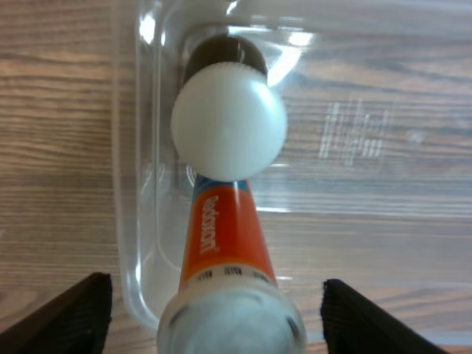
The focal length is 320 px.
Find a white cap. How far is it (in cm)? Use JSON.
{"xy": [228, 121], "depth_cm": 7.6}
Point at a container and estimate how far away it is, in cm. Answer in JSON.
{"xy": [392, 188], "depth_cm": 21.3}
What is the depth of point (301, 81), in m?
0.188
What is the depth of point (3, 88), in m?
0.183
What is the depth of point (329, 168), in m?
0.207
